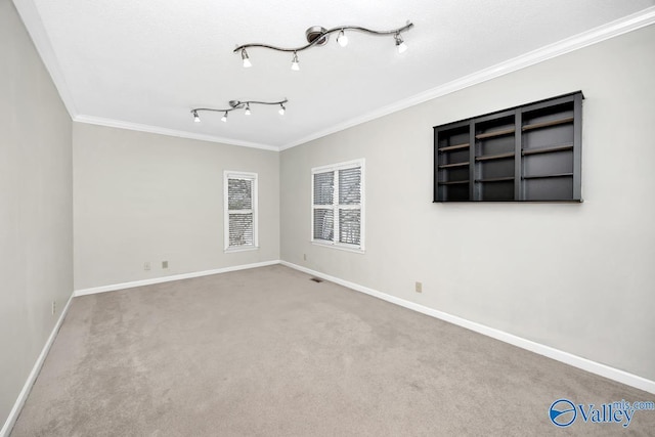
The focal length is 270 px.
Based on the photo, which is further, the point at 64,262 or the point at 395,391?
the point at 64,262

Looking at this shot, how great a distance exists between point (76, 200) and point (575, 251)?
5679mm

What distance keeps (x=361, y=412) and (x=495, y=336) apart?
5.49 feet

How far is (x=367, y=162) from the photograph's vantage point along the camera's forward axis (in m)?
3.84

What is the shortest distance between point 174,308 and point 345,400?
254 cm

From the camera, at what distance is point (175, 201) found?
459 centimetres

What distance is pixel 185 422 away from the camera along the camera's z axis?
1594 mm

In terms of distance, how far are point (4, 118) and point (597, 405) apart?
3.99 meters

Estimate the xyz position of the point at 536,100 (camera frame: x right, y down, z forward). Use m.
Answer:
(1.77, -1.00, 2.31)

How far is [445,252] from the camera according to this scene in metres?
2.99

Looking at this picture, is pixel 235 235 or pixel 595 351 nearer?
pixel 595 351

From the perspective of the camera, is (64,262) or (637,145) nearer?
(637,145)

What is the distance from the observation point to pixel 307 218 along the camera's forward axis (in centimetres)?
510

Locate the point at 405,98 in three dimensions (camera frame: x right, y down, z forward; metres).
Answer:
(0.93, -1.42, 3.25)

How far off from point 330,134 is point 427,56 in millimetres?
2314

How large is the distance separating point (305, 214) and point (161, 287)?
8.54 feet

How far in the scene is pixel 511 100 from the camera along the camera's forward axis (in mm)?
2477

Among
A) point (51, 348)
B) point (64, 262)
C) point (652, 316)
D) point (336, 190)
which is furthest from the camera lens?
point (336, 190)

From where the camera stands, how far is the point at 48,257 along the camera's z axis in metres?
2.46

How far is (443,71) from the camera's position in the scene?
260 centimetres

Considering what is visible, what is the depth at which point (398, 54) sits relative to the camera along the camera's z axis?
2.30 meters

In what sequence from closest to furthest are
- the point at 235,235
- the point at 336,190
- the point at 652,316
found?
the point at 652,316 < the point at 336,190 < the point at 235,235

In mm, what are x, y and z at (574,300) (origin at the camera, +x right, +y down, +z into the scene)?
(1975, 654, 2184)
